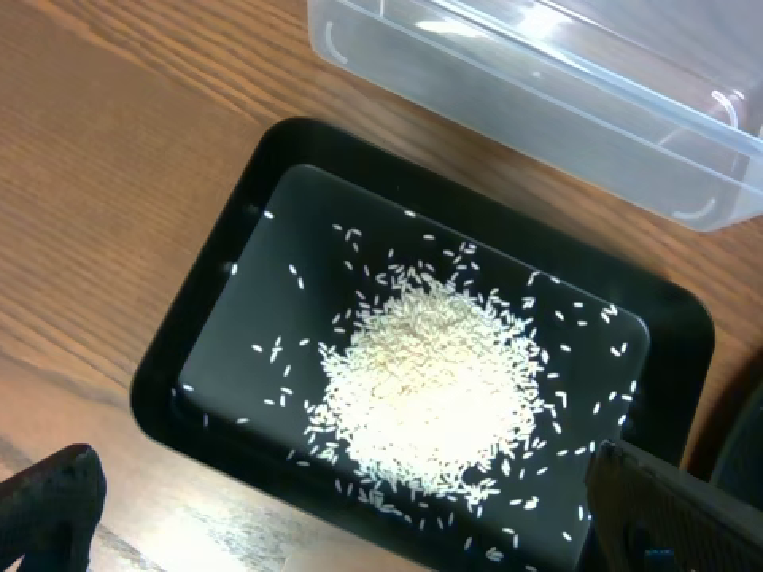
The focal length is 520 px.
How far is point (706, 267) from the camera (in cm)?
33.0
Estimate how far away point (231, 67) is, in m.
0.33
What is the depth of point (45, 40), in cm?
32.5
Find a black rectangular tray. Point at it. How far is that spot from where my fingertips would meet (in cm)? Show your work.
Where the fingertips would meet: pixel (342, 469), depth ≈ 9.5 cm
Black rectangular tray: pixel (320, 180), depth ≈ 31.6 cm
Ahead = object depth - fingertip depth = 31.6 - 9.5 = 22.1 cm
Right of the fingertips ≈ -1.6 cm
Down from the fingertips ≈ -9.9 cm
Distance = sqrt(ahead^2 + right^2 + down^2) = sqrt(22.1^2 + (-1.6)^2 + (-9.9)^2) = 24.3 cm
